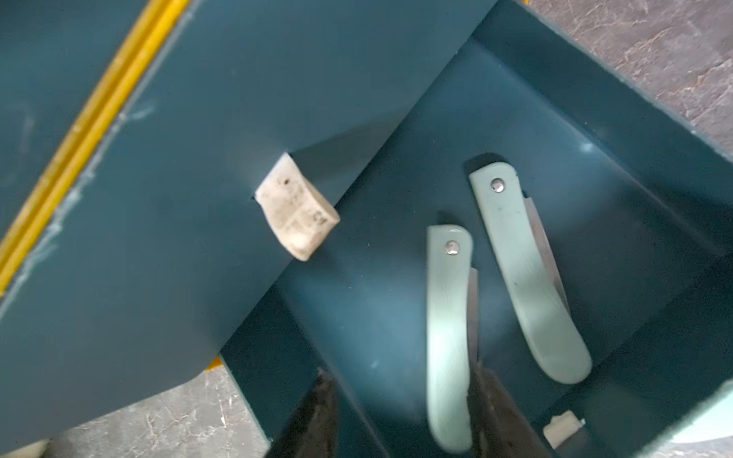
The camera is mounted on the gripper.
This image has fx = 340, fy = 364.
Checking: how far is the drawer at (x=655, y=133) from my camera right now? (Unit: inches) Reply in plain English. From the viewpoint of this photo, the drawer at (x=655, y=133) is 4.1 in away.
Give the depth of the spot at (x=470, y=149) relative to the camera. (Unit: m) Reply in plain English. In camera coordinates, the spot at (x=470, y=149) has a depth of 0.175 m.
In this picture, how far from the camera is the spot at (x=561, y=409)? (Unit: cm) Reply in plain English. Along the camera's viewing axis, the spot at (x=561, y=409) is 14.2 cm out.
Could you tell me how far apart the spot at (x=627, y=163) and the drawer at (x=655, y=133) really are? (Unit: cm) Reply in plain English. The distance from the spot at (x=627, y=163) to the drawer at (x=655, y=133) is 4.0 cm.
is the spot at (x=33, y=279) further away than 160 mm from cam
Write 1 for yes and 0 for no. 0
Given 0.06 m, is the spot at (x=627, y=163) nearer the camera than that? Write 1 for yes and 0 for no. 0
